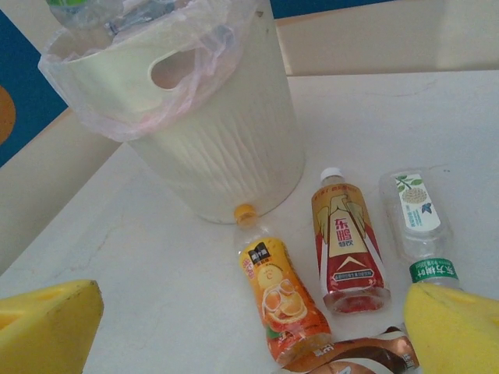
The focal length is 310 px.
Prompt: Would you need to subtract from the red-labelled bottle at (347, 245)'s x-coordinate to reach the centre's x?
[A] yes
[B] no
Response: A

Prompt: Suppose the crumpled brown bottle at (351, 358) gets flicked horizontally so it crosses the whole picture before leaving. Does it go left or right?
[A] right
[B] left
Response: B

